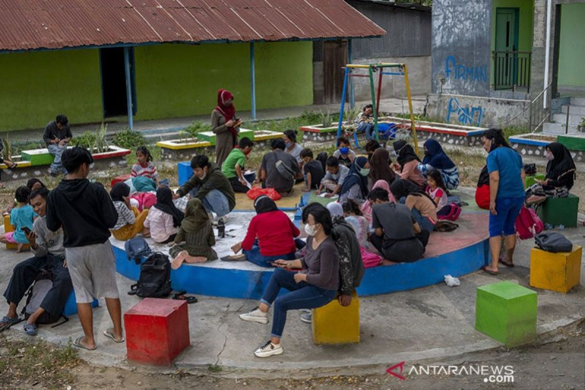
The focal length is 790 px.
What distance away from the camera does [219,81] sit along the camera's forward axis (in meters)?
24.1

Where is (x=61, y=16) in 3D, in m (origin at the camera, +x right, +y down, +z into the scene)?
(-5.59, -4.33, 19.20)

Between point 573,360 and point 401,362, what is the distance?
1488 millimetres

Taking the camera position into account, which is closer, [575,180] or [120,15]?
[575,180]

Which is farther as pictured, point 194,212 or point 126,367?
point 194,212

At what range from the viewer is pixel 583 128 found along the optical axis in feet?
55.8

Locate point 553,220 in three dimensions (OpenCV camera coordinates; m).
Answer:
(3.63, 0.35, 11.06)

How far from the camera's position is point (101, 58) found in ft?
72.0

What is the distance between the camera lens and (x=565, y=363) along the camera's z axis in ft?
22.5

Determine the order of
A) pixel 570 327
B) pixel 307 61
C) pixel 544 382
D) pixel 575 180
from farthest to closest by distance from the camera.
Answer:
1. pixel 307 61
2. pixel 575 180
3. pixel 570 327
4. pixel 544 382

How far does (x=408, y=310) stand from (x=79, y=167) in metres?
3.57

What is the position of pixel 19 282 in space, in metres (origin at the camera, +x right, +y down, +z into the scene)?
(-2.73, 0.87, 7.91)

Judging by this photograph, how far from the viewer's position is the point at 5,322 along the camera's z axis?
8.03m

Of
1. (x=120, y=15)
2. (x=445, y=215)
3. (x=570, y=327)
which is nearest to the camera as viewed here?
(x=570, y=327)

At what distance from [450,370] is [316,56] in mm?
20802

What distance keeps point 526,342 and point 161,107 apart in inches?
676

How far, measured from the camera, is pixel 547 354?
709cm

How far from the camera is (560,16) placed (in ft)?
59.8

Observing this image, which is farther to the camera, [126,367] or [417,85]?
[417,85]

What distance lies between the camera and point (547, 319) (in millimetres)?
7859

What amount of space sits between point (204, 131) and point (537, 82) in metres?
7.91

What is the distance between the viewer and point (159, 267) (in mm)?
8430

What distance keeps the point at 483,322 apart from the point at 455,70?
14.6 meters
